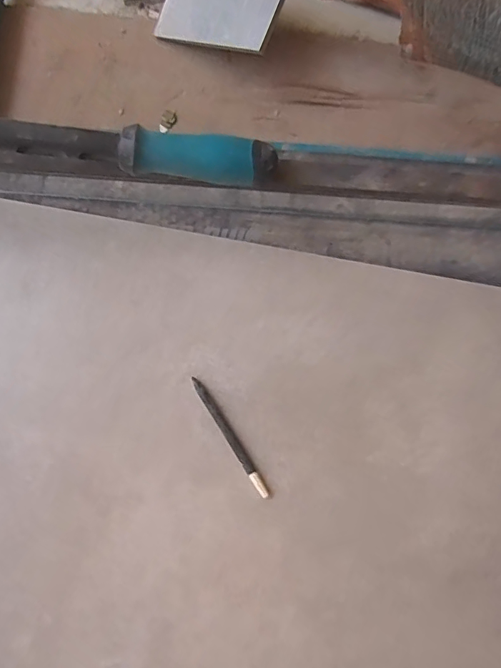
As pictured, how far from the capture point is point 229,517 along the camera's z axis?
0.485m

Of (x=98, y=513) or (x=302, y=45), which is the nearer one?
(x=98, y=513)

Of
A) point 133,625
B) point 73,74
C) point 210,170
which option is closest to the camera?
point 210,170

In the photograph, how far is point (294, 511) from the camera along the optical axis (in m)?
0.491

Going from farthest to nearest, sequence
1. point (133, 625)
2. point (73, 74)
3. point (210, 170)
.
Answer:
point (73, 74) > point (133, 625) > point (210, 170)

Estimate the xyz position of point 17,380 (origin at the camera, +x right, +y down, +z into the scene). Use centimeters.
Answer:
(-23.0, 4.5, 47.2)

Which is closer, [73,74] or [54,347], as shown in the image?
[54,347]

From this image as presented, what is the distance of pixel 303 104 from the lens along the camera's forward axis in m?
0.587

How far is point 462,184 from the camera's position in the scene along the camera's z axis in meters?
0.452

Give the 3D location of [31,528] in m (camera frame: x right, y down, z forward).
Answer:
(-0.205, 0.180, 0.458)

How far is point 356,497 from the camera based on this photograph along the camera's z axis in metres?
0.501

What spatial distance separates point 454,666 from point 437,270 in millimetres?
373

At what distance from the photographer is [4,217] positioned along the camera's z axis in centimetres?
49.0

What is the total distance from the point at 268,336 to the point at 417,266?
0.589 ft

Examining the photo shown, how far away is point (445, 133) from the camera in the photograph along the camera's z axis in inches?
23.91

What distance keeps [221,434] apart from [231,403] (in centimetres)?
3.1

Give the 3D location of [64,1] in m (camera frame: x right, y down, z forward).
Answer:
(-0.234, -0.418, 0.576)

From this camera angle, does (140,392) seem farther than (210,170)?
Yes

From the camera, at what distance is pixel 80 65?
0.559 meters

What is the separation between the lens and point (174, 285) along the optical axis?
50.4 centimetres

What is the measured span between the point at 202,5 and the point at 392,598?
0.647m

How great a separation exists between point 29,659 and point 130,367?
27.2 centimetres

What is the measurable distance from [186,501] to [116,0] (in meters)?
0.596
